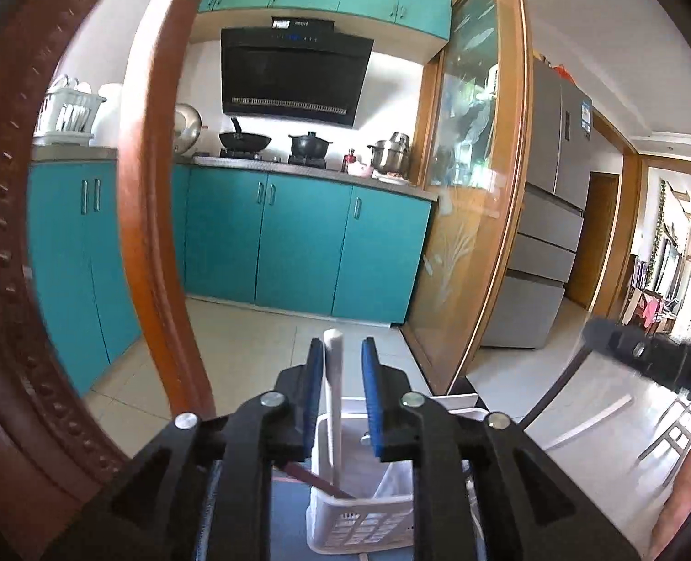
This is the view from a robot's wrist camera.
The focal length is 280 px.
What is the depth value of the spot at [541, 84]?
1.02 meters
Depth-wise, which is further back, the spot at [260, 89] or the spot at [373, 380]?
the spot at [260, 89]
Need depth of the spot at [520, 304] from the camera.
1.42 meters
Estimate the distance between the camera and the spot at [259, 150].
1.45 meters
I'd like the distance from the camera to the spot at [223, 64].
1.21 meters
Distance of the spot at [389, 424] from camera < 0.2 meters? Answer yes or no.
yes
